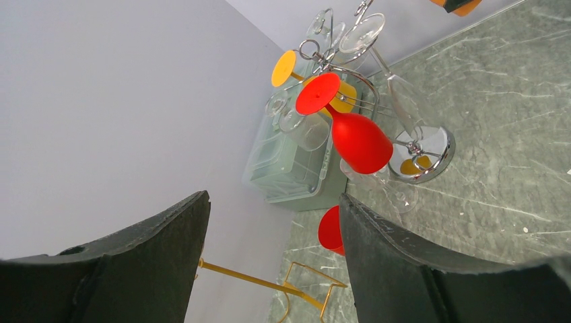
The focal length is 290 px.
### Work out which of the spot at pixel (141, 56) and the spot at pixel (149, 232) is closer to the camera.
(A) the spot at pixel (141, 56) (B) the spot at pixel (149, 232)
(B) the spot at pixel (149, 232)

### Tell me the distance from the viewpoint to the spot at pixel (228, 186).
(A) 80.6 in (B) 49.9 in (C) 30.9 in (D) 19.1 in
(C) 30.9 in

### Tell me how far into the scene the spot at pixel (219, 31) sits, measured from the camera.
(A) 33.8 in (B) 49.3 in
(A) 33.8 in

